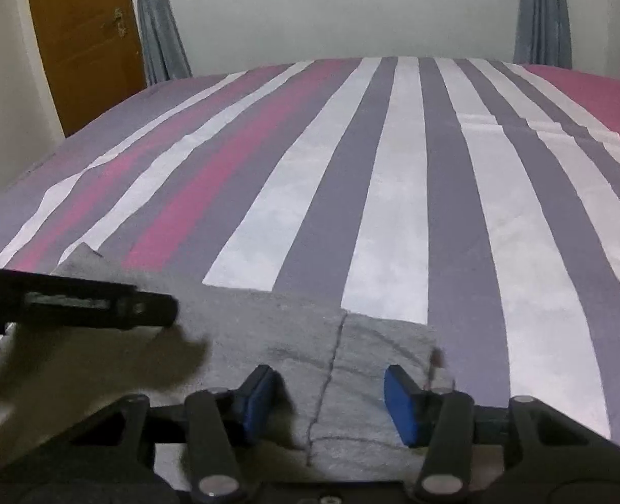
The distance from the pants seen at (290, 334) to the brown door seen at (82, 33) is 2472 mm.
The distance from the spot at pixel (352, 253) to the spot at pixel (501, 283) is 106 mm.
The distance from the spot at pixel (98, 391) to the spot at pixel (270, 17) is 1871 mm.
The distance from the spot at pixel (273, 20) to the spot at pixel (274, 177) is 1600 mm.
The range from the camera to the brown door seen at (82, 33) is 1688 mm.
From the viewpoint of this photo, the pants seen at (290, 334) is 163 mm away.
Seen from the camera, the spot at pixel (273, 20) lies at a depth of 1585 mm.
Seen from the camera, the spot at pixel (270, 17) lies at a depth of 1578 mm.
